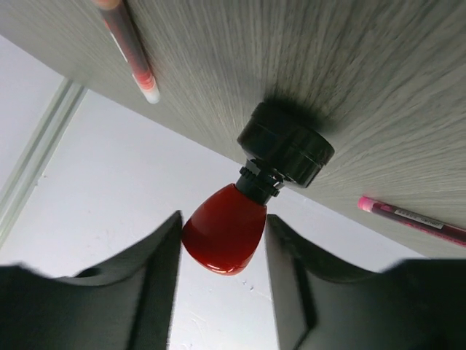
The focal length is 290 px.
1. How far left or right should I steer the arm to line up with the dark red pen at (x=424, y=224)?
132 mm to the right
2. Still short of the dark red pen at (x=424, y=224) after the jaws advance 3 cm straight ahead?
no
